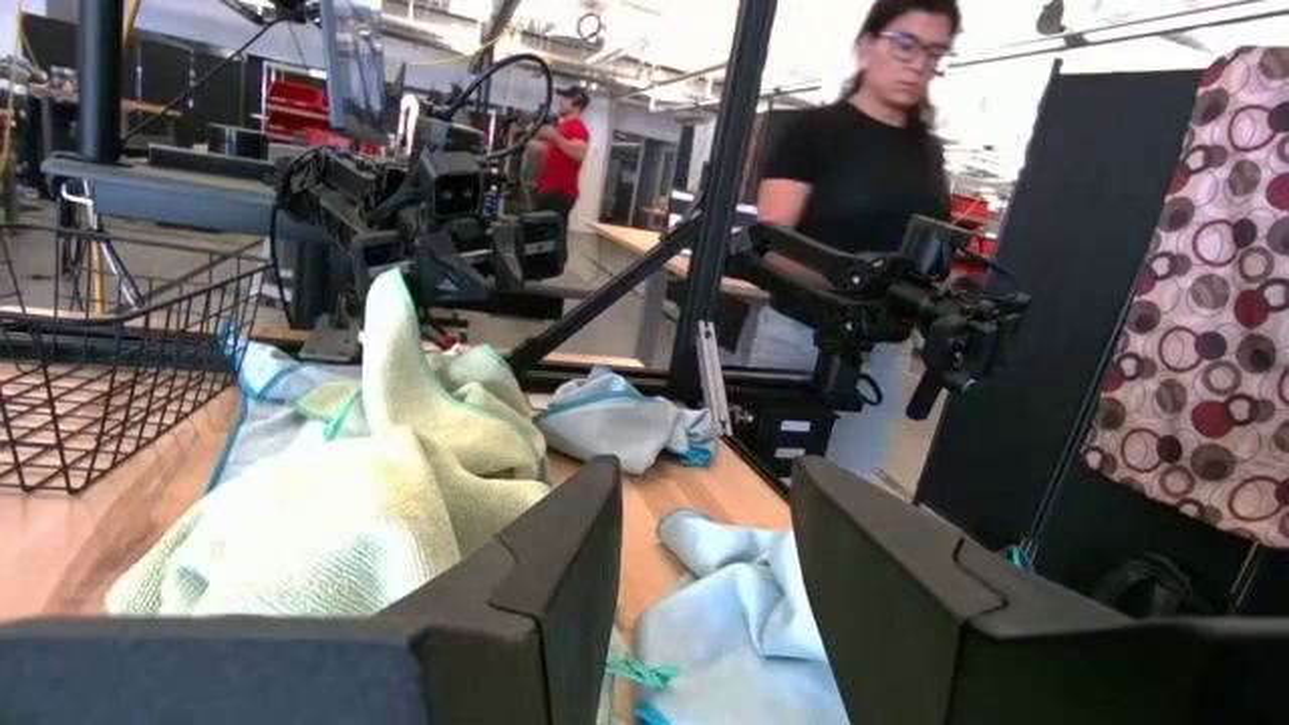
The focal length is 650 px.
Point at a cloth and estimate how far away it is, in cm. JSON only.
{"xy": [601, 421], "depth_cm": 61.3}
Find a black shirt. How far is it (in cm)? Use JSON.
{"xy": [871, 164], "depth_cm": 124.6}
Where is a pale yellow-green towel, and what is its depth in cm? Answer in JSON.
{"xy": [351, 514], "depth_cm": 24.0}
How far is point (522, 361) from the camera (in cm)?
77.4
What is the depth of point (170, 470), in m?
0.468
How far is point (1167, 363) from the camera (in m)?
1.971
